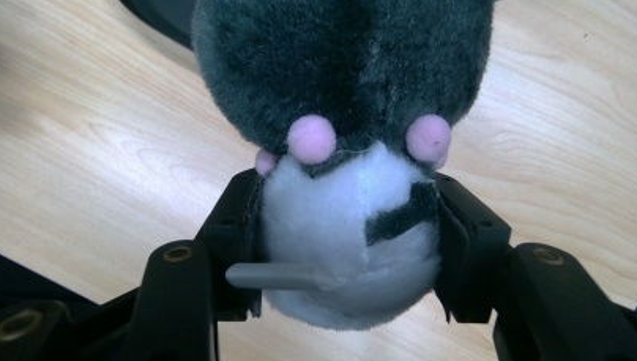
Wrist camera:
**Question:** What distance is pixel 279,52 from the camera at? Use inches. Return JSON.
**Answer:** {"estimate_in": 2.5}

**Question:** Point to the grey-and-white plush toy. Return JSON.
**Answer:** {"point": [349, 136]}

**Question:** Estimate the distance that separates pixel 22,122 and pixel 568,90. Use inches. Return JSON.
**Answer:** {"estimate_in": 17.6}

